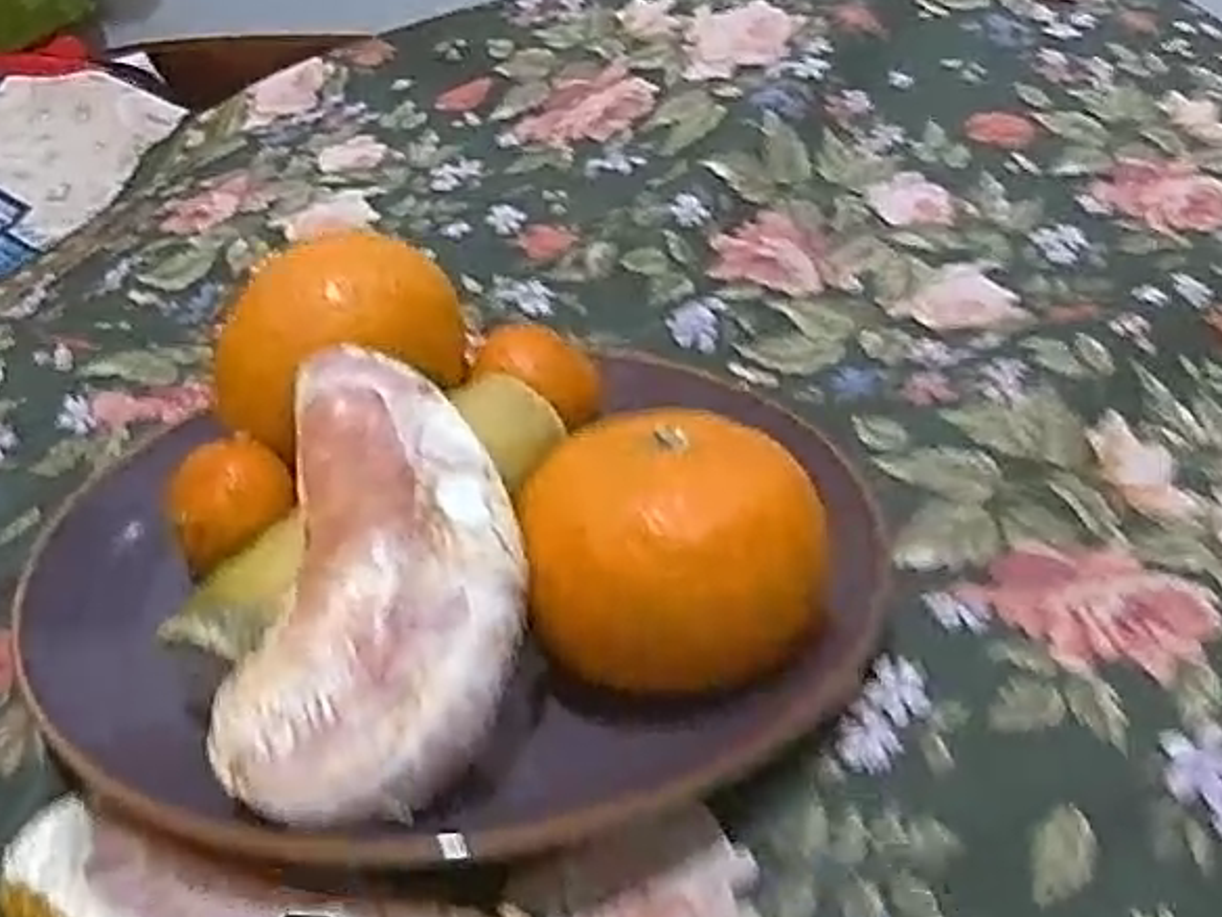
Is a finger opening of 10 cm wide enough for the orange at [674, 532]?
Yes
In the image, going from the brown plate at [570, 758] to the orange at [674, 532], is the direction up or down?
up
